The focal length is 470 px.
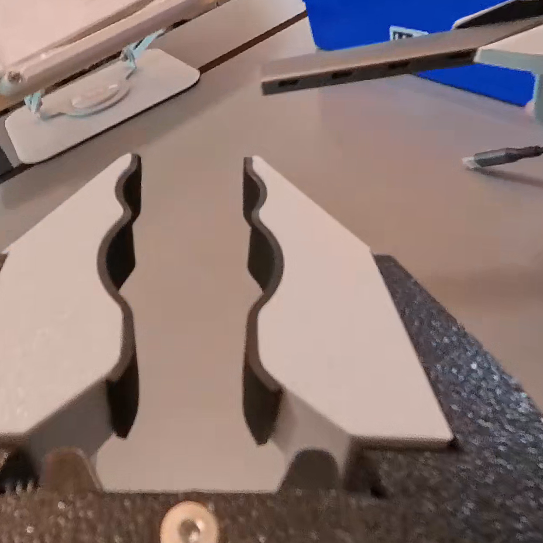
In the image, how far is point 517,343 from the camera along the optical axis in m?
0.254

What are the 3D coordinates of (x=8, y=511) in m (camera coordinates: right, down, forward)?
(-0.029, 0.026, 0.051)

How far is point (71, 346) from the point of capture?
73 mm

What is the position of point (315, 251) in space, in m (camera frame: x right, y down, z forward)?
(0.008, -0.005, 0.099)

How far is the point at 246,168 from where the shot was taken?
0.134m

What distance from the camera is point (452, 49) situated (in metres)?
0.178

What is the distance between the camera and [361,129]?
391 millimetres

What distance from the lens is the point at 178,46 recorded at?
0.591 meters

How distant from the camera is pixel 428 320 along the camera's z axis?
0.088 metres

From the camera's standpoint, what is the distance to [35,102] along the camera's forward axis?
483mm

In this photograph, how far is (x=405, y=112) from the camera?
395 mm
